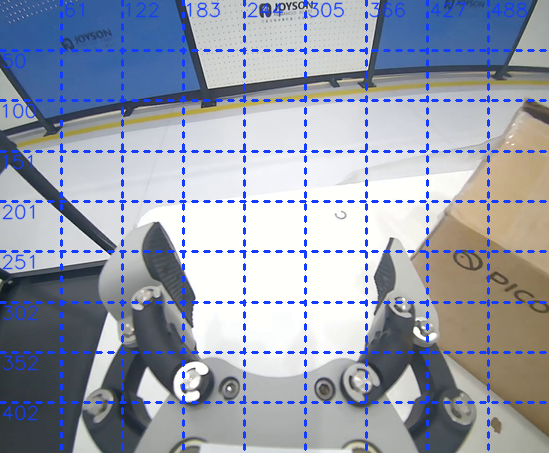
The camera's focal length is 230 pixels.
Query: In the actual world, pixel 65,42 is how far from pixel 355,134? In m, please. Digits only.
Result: 2.24
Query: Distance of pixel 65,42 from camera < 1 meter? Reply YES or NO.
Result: NO
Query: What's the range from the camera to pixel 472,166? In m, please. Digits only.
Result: 1.31
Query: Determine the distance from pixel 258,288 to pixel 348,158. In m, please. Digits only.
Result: 1.33
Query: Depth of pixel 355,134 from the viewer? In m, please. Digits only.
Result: 1.58
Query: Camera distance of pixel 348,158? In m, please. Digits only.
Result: 1.43
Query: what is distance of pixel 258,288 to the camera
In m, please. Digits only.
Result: 0.30
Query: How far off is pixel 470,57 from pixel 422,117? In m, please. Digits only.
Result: 1.09
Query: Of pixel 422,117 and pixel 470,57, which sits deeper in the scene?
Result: pixel 470,57
